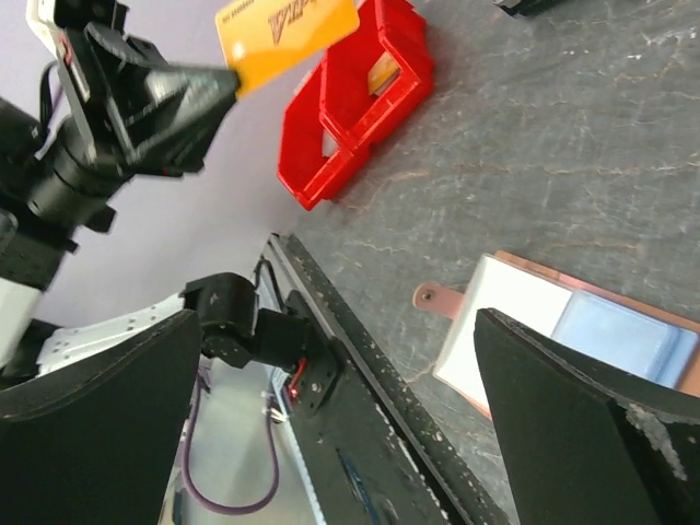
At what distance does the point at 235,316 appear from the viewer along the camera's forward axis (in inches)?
19.02

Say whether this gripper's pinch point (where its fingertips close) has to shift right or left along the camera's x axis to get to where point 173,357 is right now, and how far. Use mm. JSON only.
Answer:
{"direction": "left", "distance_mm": 43}

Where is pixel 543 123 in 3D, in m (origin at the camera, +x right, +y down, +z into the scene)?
(0.147, -0.106, 0.361)

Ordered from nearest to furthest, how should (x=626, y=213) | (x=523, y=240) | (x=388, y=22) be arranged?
(x=626, y=213)
(x=523, y=240)
(x=388, y=22)

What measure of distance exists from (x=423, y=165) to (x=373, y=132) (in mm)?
93

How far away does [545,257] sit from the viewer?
31.8 cm

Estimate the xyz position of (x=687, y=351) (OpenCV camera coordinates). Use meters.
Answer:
(0.157, 0.042, 0.221)

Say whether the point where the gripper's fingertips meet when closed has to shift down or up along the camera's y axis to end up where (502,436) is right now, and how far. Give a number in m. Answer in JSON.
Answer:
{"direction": "down", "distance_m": 0.029}

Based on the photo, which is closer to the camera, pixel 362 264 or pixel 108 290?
pixel 362 264

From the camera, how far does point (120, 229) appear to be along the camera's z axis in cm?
74.3

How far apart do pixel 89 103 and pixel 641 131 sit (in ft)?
1.13

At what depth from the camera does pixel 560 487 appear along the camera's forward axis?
93mm

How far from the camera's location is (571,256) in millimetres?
302

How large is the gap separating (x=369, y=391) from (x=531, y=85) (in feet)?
0.98

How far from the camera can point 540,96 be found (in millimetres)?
374

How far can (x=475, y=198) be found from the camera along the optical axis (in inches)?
15.72

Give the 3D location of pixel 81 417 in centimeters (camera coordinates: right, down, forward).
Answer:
(-4.6, 2.7, 8.0)

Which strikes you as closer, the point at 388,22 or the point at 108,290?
the point at 388,22

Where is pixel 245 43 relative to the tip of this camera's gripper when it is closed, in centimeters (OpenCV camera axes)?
(-5.5, -14.1, 11.5)

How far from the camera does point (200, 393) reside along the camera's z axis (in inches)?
34.19

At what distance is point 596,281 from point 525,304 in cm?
4.3

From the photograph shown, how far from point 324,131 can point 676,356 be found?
59.4cm

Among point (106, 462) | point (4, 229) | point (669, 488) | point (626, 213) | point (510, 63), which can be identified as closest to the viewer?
point (669, 488)

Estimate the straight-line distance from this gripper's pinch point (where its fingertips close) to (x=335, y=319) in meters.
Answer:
0.39

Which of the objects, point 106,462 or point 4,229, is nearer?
point 106,462

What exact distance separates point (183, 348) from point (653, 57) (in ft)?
1.08

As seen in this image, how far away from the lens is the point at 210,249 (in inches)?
31.98
